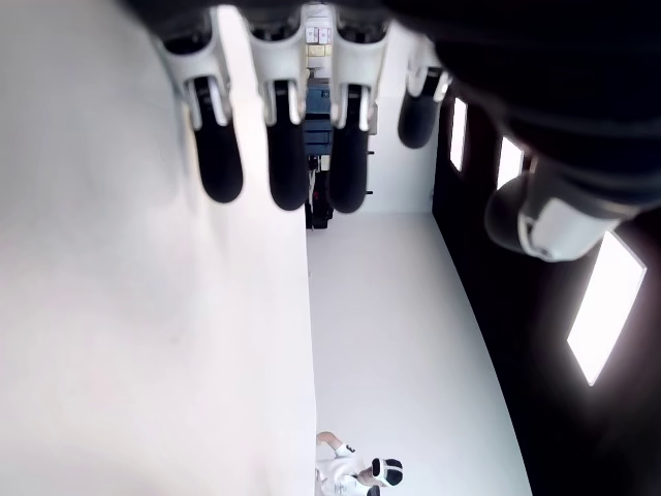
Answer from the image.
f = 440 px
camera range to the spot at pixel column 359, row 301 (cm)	366
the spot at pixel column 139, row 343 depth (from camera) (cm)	8
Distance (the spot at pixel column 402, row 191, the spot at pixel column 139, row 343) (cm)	486
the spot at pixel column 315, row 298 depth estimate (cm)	368
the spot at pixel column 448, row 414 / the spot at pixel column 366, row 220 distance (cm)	263
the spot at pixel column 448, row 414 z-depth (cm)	266
